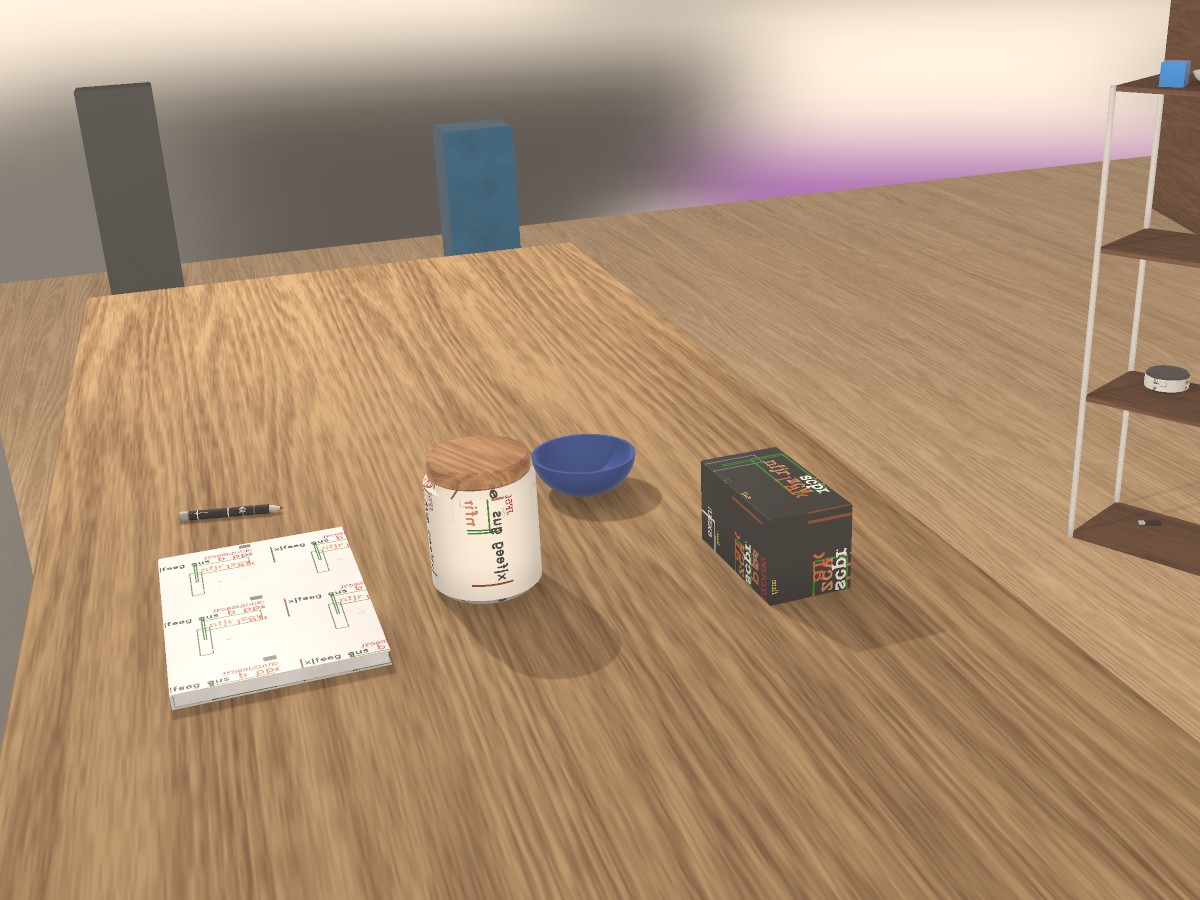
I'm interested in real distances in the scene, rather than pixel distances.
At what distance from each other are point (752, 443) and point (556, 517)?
0.805ft

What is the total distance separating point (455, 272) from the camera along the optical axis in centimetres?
201.9

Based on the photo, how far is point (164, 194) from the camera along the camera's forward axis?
11.697 ft

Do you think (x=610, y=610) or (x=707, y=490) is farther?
(x=707, y=490)

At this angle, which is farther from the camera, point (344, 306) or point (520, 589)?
point (344, 306)

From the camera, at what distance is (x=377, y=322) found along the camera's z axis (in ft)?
5.890

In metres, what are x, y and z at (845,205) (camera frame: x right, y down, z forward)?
(1.064, -1.060, 5.874)

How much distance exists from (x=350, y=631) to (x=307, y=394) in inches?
23.13

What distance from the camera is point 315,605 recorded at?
1049mm

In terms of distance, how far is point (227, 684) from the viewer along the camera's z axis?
0.949 metres

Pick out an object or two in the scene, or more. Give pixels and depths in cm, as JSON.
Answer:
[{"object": "box", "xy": [776, 525], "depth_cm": 101.6}, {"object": "bowl", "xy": [583, 459], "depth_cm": 129.3}]

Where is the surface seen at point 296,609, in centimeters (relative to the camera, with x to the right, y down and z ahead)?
(-23.4, 12.3, 104.4)

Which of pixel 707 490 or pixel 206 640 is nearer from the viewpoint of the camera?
pixel 206 640

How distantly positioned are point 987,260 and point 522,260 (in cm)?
326.8

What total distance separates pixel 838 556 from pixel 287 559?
451 mm

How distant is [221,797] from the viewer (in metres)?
0.847

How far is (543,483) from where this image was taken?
4.192 ft

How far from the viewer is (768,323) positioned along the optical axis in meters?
4.338
